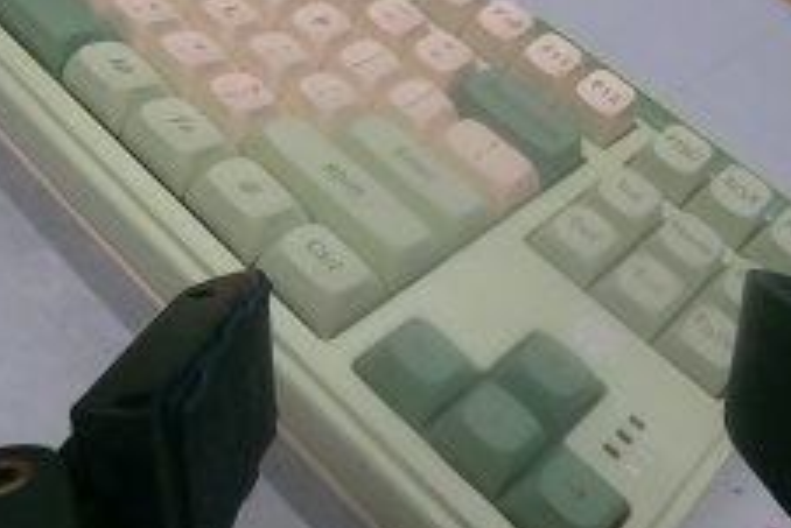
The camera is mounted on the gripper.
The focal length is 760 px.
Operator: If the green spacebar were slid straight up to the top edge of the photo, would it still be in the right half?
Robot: No.
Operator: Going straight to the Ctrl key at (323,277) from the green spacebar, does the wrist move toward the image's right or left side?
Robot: Right.
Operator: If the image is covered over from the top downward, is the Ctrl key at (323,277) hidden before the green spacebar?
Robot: No.
